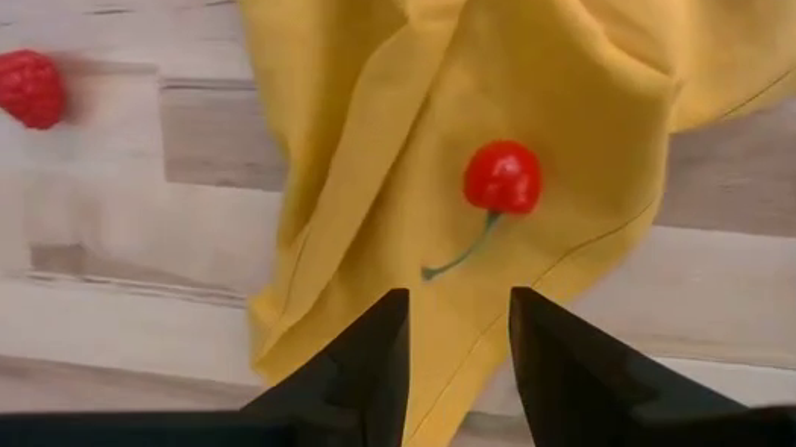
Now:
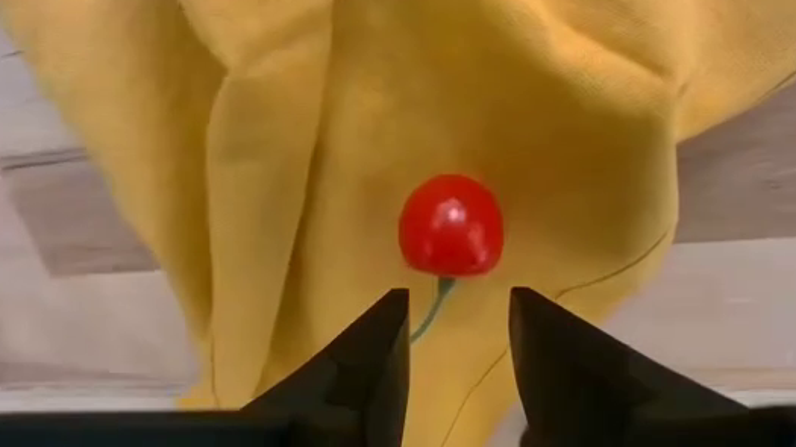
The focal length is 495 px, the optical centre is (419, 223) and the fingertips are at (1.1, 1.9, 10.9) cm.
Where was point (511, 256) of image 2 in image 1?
[542, 206]
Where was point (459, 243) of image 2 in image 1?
[510, 187]
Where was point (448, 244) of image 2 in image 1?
[501, 187]
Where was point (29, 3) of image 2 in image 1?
out of view
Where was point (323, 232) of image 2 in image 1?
[412, 166]
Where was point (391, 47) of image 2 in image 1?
[484, 47]
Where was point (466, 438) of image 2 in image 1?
[472, 375]
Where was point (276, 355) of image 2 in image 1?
[342, 272]
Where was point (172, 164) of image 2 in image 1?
[321, 93]
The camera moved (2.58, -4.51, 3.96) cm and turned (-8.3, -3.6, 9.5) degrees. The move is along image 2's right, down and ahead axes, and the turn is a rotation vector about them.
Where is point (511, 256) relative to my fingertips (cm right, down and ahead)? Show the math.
In image 1: (542, 206)
Lens distortion: small
Without the rotation = (542, 206) rotated by (8.3, 3.6, -9.5) degrees = (567, 109)
Parallax in y = 109 − 256 = -147 px
Pixels from centre = 109 − 223 = -114 px
Depth = (focal length × move down − pixels from centre × move ahead) ÷ parallax = (495 × (-4.51) − (-114) × 3.96) ÷ (-147) = (-2232.45 − (-451.44)) ÷ (-147) = -1781.01 ÷ (-147) = 12.1 cm
Right of the camera = (x − centre x) × depth ÷ focal length = (511 − 419) × 12.1 ÷ 495 = 2.2 cm
Down from the camera = (y − centre y) × depth ÷ focal length = (256 − 223) × 12.1 ÷ 495 = 0.8 cm
From the fingertips = (right, down, depth) − fingertips = (2.2, 0.8, 12.1) − (1.1, 1.9, 10.9) = (1.1, -1.1, 1.2) cm
Between the fingers? maybe
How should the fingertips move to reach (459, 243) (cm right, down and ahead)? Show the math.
In image 1: (510, 187)
Lens distortion: small
Without the rotation = (510, 187) rotated by (8.3, 3.6, -9.5) degrees = (531, 95)
Parallax in y = 95 − 243 = -148 px
Pixels from centre = 95 − 223 = -128 px
Depth = (focal length × move down − pixels from centre × move ahead) ÷ parallax = (495 × (-4.51) − (-128) × 3.96) ÷ (-148) = (-2232.45 − (-506.88)) ÷ (-148) = -1725.57 ÷ (-148) = 11.7 cm
Right of the camera = (x − centre x) × depth ÷ focal length = (459 − 419) × 11.7 ÷ 495 = 0.9 cm
Down from the camera = (y − centre y) × depth ÷ focal length = (243 − 223) × 11.7 ÷ 495 = 0.5 cm
From the fingertips = (right, down, depth) − fingertips = (0.9, 0.5, 11.7) − (1.1, 1.9, 10.9) = (-0.2, -1.4, 0.8) cm
Between the fingers? maybe
